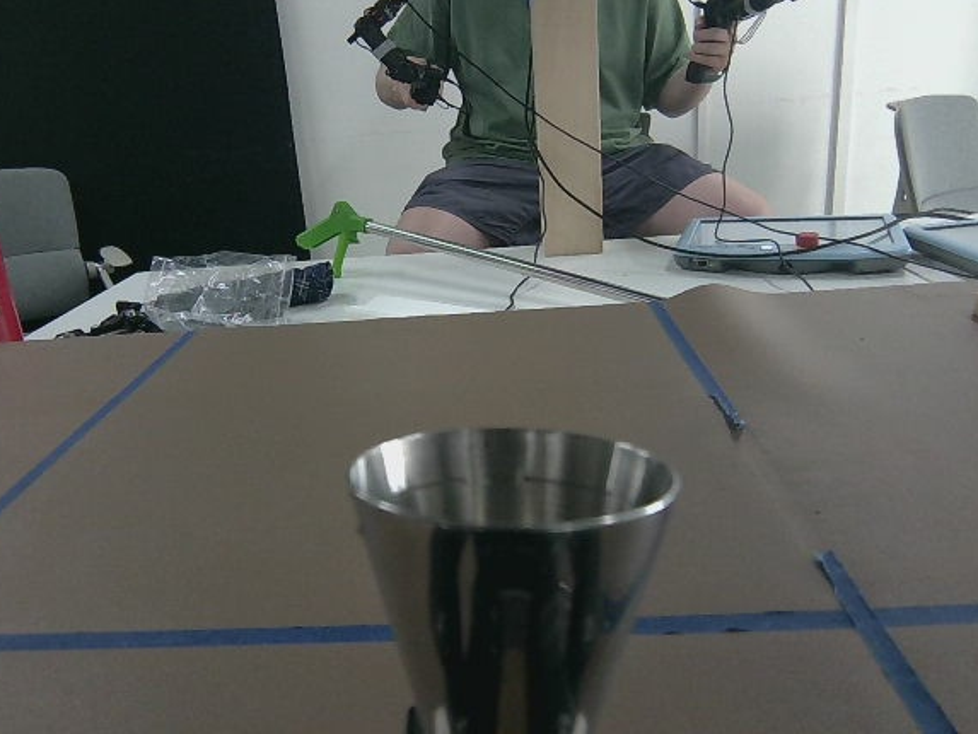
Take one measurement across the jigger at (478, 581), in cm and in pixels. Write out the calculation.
Real span ≈ 6.1 cm
Edges: (378, 581), (646, 581)
Span in the image = 646 − 378 = 268 px
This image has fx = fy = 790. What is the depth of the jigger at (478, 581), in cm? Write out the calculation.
Distance = focal length × real span / span in the image = 790 × 6.1 / 268 = 18.0 cm
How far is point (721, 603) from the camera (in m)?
0.305
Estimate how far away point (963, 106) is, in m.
2.011
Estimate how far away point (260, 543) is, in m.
0.374
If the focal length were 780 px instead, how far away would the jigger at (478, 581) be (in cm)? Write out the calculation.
Distance = focal length × real span / span in the image = 780 × 6.1 / 268 = 17.8 cm
